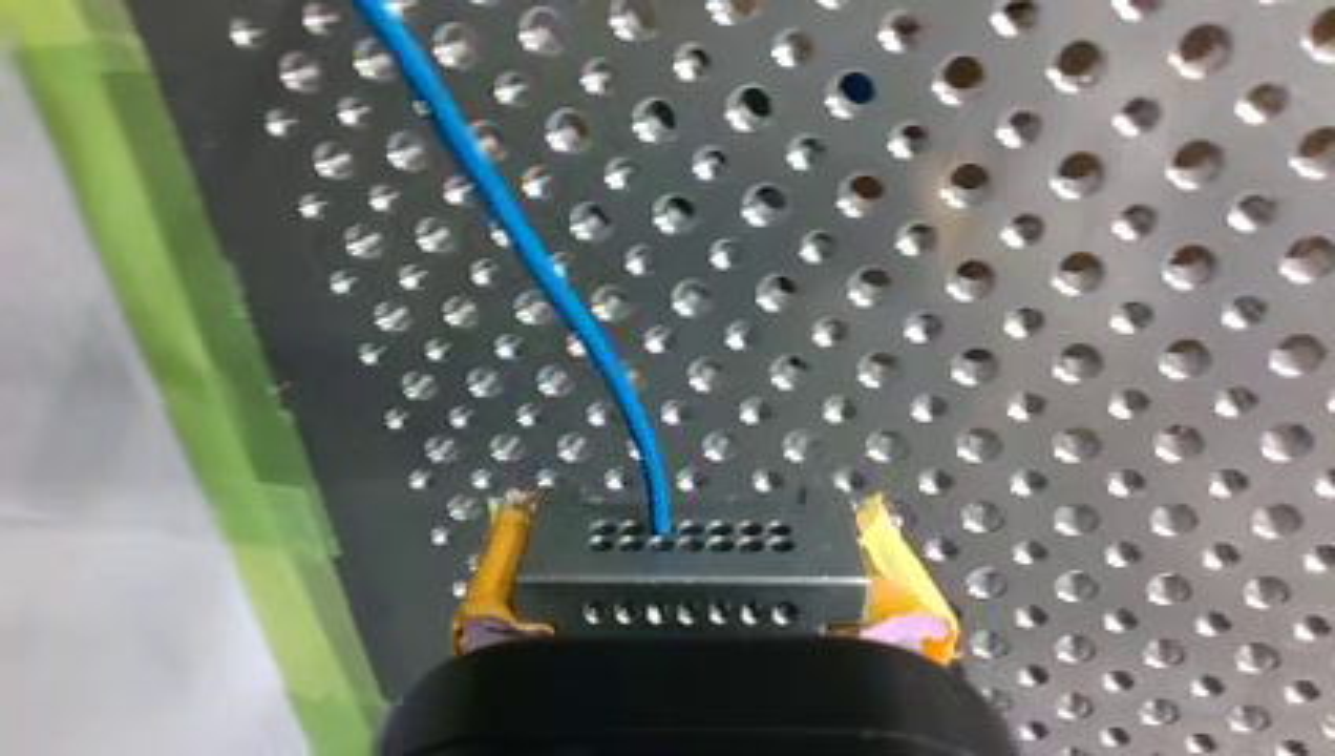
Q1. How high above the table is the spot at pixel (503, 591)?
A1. roughly 11.4 centimeters

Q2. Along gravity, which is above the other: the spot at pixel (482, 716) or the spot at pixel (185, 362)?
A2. the spot at pixel (482, 716)

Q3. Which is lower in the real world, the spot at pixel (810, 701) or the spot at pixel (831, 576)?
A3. the spot at pixel (831, 576)

